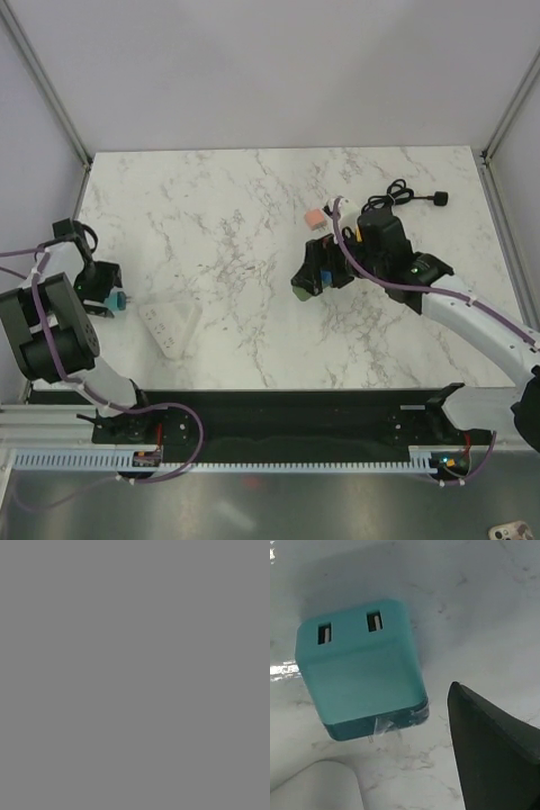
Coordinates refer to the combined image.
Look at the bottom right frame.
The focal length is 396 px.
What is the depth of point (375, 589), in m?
0.143
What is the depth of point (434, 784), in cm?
22.9
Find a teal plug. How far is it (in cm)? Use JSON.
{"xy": [361, 668], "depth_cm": 13.2}
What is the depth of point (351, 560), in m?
0.135
